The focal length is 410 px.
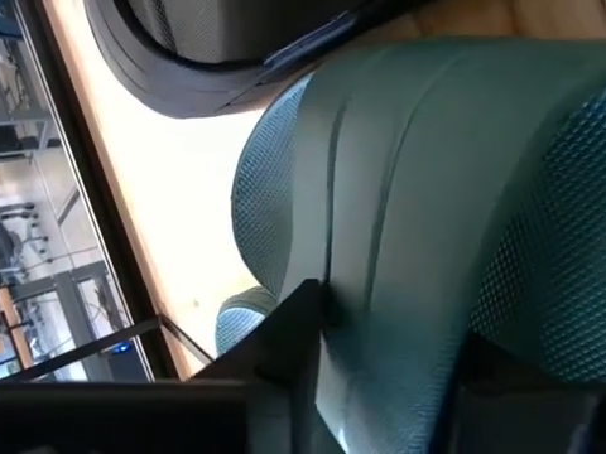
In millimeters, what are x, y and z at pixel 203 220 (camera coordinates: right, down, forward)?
(-57, -4, 237)

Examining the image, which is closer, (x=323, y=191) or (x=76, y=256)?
(x=323, y=191)

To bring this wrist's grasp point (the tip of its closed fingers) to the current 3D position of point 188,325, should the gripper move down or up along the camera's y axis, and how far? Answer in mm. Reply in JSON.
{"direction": "down", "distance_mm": 51}

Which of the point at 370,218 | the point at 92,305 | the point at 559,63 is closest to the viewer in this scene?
the point at 559,63

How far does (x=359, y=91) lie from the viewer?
92 mm

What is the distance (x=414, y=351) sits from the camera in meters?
0.075

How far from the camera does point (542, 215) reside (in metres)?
0.076

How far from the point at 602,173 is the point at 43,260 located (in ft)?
11.505

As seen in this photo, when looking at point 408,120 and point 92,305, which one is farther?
point 92,305

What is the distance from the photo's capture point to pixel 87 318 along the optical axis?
102.48 inches

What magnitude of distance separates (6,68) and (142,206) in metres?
3.111

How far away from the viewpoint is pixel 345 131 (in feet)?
0.304

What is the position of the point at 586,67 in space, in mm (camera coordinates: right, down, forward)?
(45, -26, 63)

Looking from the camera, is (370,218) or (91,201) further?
(91,201)

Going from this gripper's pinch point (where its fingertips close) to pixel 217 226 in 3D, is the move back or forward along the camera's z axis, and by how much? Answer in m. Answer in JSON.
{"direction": "forward", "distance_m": 0.117}

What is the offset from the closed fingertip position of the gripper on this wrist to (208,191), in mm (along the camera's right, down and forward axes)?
(-65, -40, 114)

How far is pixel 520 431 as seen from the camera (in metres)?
0.044

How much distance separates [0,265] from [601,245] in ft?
11.658

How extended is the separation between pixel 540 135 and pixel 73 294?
2997 millimetres

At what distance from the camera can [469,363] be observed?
0.062m

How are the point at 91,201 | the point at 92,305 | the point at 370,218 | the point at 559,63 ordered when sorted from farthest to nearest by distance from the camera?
1. the point at 92,305
2. the point at 91,201
3. the point at 370,218
4. the point at 559,63

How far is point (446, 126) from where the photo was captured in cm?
7.4

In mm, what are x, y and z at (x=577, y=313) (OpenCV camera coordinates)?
(53, 17, 76)

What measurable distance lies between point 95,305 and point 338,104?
9.492 feet

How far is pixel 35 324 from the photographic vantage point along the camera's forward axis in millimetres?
2684

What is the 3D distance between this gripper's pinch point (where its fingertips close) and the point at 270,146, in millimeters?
52

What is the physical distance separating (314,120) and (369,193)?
27 millimetres
